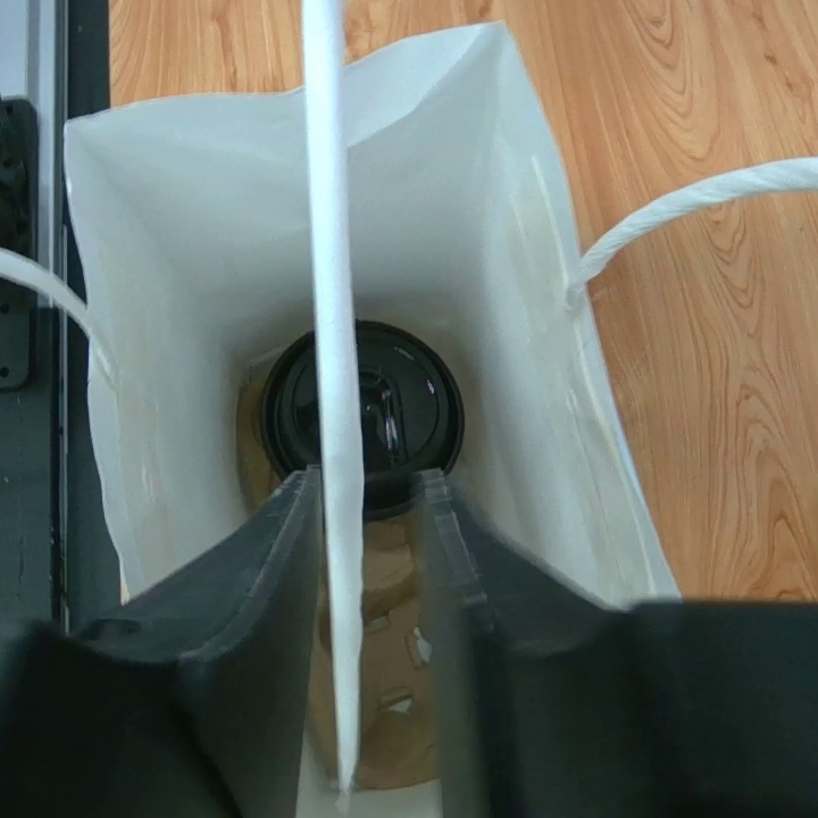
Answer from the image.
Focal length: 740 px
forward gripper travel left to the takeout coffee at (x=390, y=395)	12 centimeters
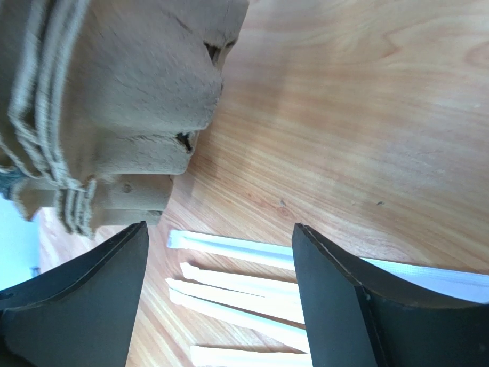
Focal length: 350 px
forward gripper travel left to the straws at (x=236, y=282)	2 centimeters
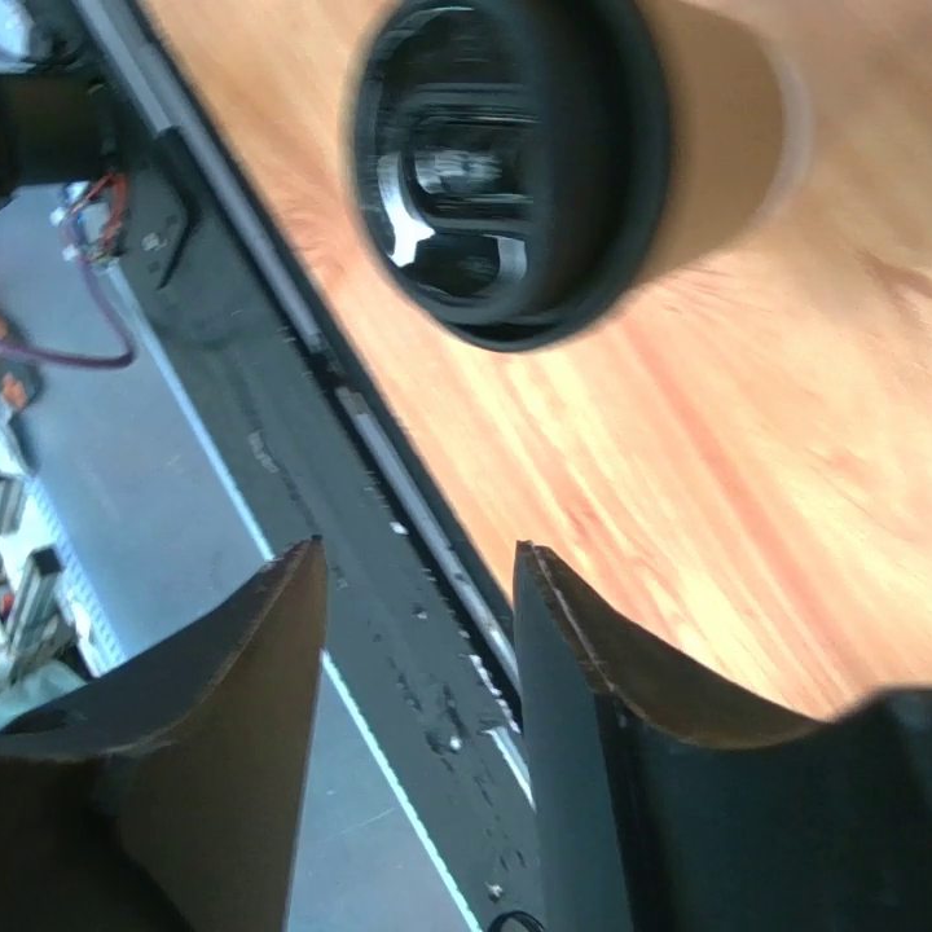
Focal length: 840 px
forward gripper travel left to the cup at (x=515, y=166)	7 centimeters
